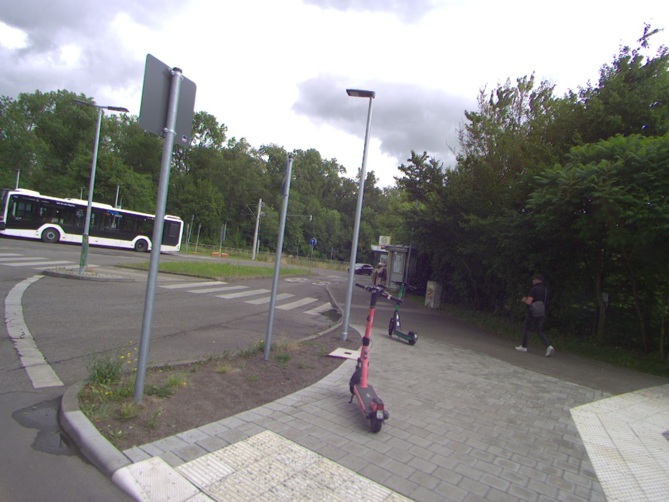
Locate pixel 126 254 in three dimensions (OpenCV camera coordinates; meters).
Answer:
(-14.01, 0.22, 27.92)

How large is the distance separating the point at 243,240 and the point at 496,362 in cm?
6905

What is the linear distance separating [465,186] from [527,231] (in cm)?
828

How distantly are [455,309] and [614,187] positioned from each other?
10.2 meters

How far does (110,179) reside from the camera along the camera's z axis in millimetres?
51538

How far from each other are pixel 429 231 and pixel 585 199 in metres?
9.63

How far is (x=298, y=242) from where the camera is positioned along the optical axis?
253ft

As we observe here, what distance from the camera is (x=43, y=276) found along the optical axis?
1234cm

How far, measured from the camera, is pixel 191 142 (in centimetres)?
393

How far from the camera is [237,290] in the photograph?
52.9 feet

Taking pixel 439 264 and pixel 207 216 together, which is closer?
pixel 439 264

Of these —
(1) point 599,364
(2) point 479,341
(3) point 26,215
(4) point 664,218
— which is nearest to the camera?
(4) point 664,218

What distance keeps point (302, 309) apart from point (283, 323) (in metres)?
3.31

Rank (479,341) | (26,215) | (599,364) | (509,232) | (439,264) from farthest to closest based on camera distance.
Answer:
(26,215) > (439,264) > (509,232) > (479,341) > (599,364)

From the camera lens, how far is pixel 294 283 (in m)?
22.5

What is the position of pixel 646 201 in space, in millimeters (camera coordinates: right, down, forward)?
(6342, -957, 8331)

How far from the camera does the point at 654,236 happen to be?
26.8 feet

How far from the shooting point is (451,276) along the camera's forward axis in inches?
834

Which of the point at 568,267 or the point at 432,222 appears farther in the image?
the point at 432,222

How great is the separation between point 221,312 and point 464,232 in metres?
10.3

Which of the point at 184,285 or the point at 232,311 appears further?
the point at 184,285

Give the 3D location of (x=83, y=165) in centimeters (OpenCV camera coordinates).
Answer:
(-3040, -997, 5064)

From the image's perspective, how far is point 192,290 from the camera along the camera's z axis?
46.4 feet
